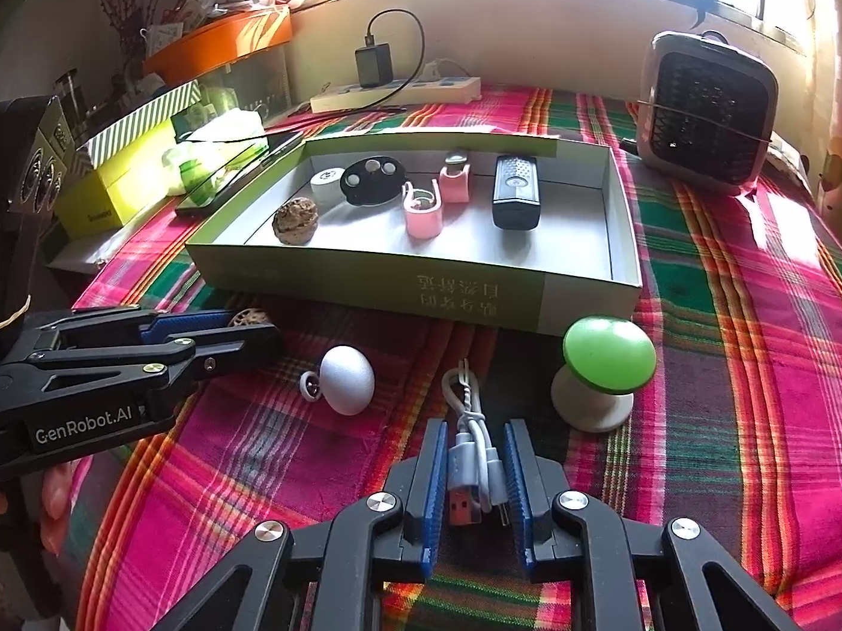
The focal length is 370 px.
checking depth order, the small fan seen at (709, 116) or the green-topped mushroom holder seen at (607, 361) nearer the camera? The green-topped mushroom holder is closest.
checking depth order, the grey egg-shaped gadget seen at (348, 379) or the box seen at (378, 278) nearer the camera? The grey egg-shaped gadget is closest.
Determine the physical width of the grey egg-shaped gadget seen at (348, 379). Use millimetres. The grey egg-shaped gadget seen at (348, 379): about 22 millimetres.
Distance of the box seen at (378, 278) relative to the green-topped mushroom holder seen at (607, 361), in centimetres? Straight line: 9.8 centimetres.
